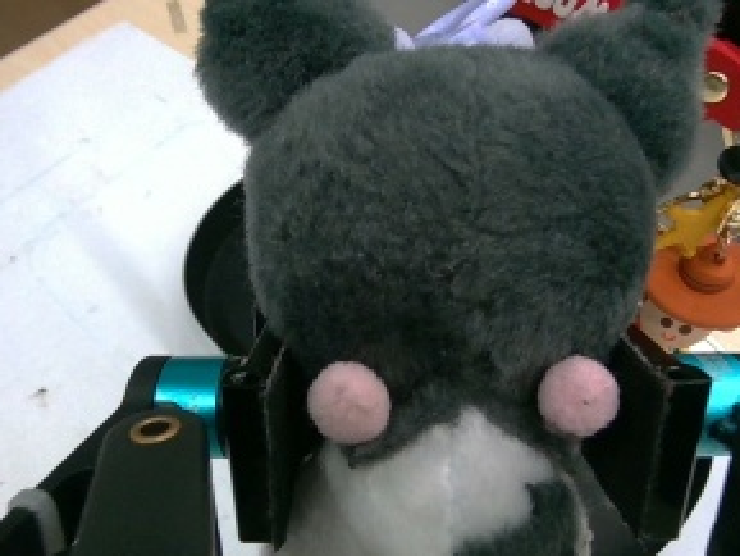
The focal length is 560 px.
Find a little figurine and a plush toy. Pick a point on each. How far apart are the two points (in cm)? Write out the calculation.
Little figurine: at (713, 290), depth ~ 17.3 cm
Plush toy: at (464, 167), depth ~ 6.7 cm
Difference in the image plane ~ 9.5 cm
Depth difference = 17.3 - 6.7 = 10.6 cm
Straight-line distance = sqrt(difference in the image plane**2 + depth difference**2) = sqrt(9.5**2 + 10.6**2) = 14.2 cm
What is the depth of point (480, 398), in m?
0.073
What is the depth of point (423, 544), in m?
0.070
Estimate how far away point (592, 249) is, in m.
0.071
